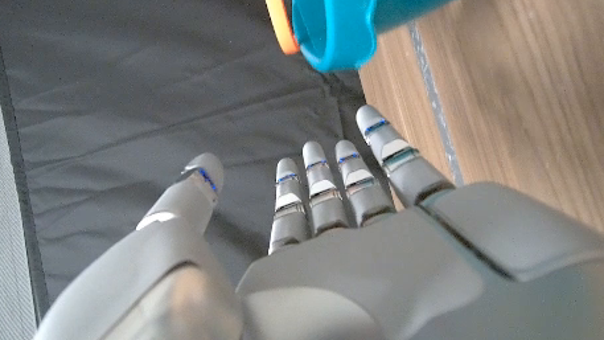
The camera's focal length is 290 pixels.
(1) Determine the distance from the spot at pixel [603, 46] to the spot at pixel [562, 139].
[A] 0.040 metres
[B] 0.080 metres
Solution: [A]
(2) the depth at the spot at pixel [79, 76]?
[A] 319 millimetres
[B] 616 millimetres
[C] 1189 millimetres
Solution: [B]
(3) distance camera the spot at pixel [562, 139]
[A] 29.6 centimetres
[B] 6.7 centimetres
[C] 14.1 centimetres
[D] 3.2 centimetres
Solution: [C]
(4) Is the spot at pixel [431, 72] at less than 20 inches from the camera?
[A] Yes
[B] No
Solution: [A]
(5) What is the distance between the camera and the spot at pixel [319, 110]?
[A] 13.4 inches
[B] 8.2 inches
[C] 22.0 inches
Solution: [C]
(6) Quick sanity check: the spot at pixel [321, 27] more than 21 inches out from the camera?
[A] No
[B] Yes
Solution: [A]
